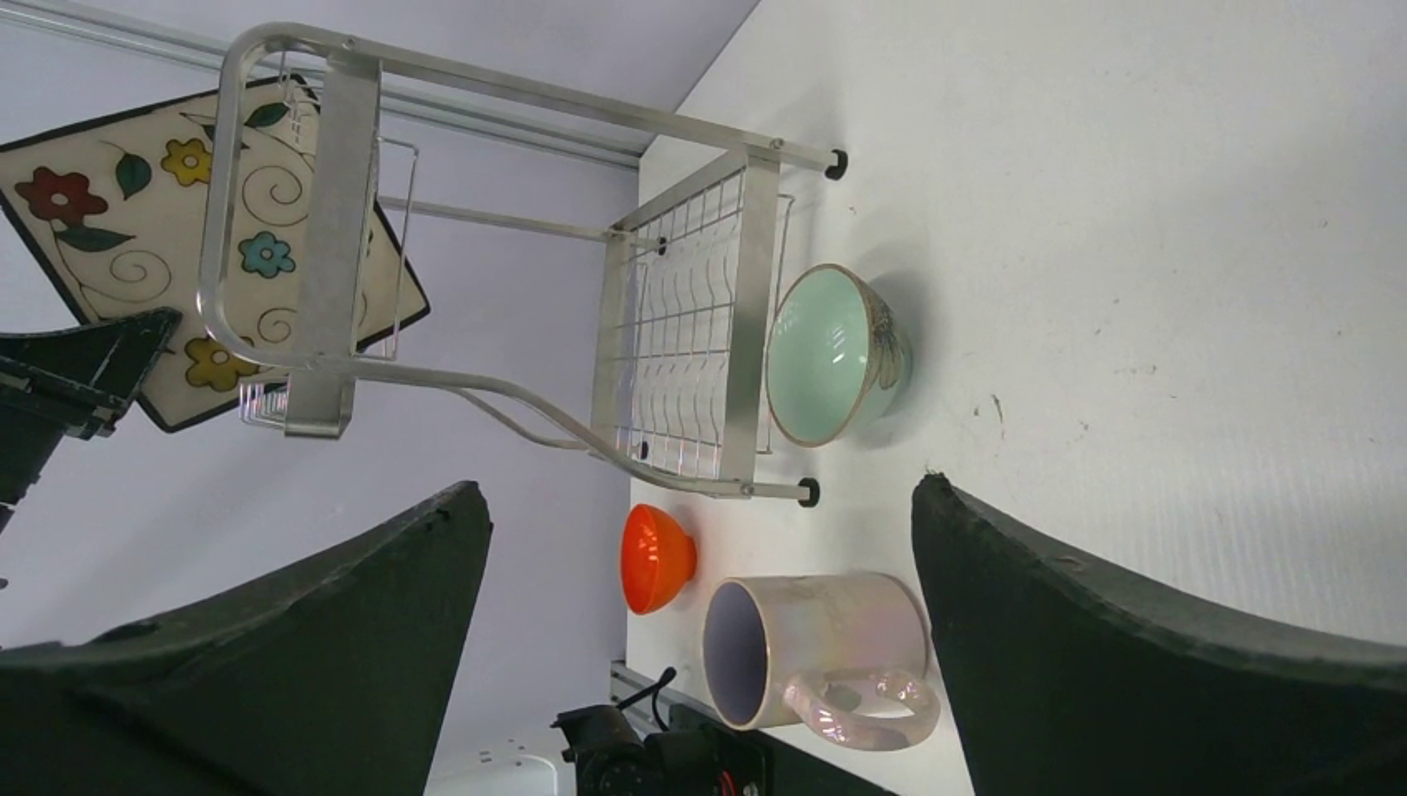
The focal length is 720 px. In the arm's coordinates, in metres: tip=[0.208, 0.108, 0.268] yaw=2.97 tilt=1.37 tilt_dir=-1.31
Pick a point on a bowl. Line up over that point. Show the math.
Bowl: at (837, 349)
Where the gripper would land: (1345, 515)
Gap right in the picture ≈ -0.261 m
Gap up in the picture ≈ 0.130 m
Picture right, in the arm's axes = (cos(yaw), sin(yaw)) = (cos(2.97), sin(2.97)) = (-0.985, 0.171)
Picture up, in the arm's axes = (-sin(yaw), cos(yaw)) = (-0.171, -0.985)
Move = gap right * picture right + gap up * picture up = -0.261 * (-0.985, 0.171) + 0.130 * (-0.171, -0.985) = (0.235, -0.173) m
New position = tip + move = (0.208, 0.108) + (0.235, -0.173) = (0.443, -0.065) m
Length of the move = sqrt(0.235^2 + (-0.173)^2) = 0.292 m
Lined up before moving (within 0.02 m)? 0.292 >= 0.02, so no
